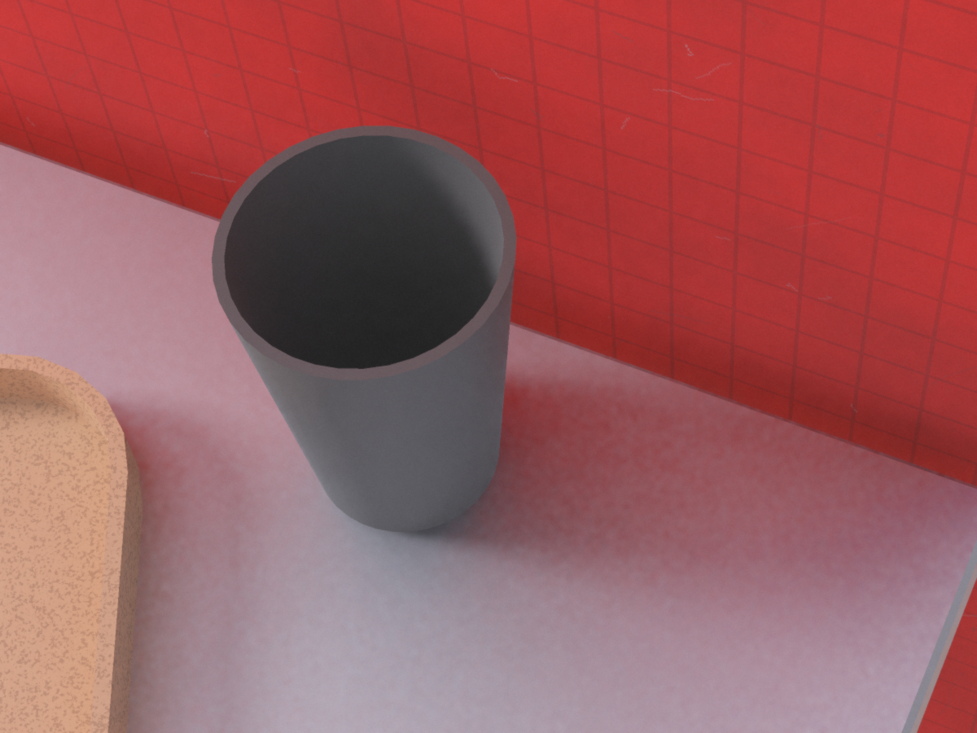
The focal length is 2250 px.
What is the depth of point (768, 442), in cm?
61.0
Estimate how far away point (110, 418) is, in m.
0.607
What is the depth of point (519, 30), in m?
0.548
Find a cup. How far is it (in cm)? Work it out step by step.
Pixel: (375, 293)
Endpoints: (269, 390), (516, 251)
Size in pixels = √((516 − 269)² + (390 − 251)²) = 283 px
Physical size ≈ 6.9 cm
Depth = focal length × physical size ÷ size in pixels = 2250 × 6.9 ÷ 283 = 54.9 cm
